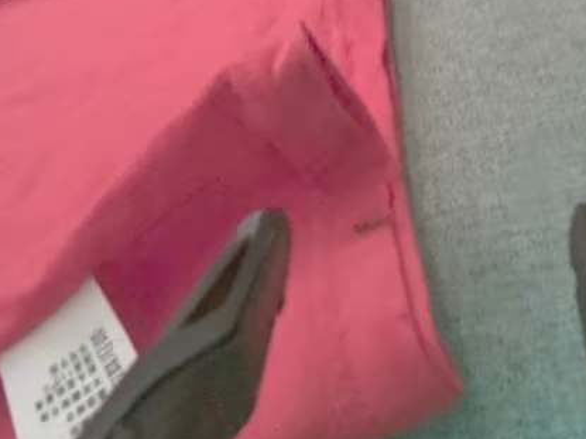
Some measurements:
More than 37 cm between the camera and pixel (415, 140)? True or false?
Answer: False
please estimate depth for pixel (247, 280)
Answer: 9.6 cm
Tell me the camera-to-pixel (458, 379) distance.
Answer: 11.7 cm
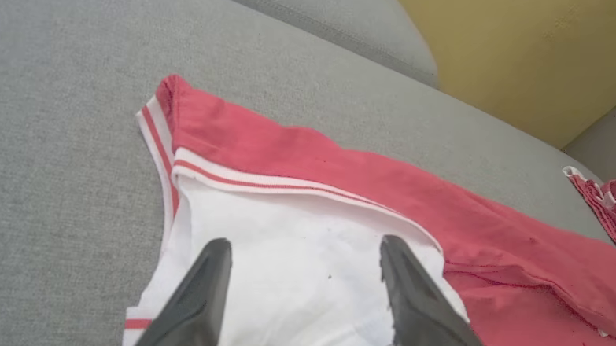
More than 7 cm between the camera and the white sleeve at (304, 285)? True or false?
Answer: True
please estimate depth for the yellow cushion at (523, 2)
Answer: 70.4 cm
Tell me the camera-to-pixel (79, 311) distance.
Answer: 14.3 cm
